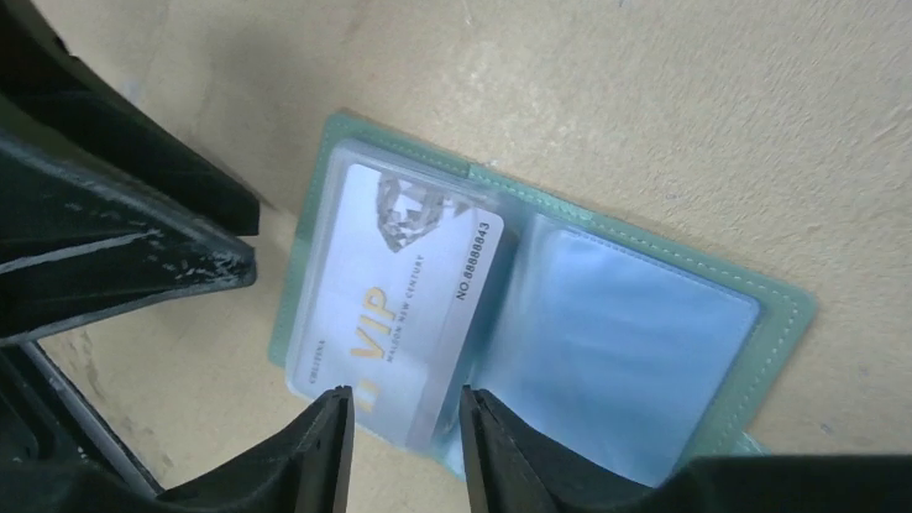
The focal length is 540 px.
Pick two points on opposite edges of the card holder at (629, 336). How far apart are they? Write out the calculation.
Actual size ≈ 16.5 cm
Edge pixels: (293, 251), (745, 426)
Size in the image = √((745 - 293)² + (426 - 251)²) = 485 px
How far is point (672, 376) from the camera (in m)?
0.153
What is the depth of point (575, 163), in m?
0.159
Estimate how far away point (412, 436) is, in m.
0.183
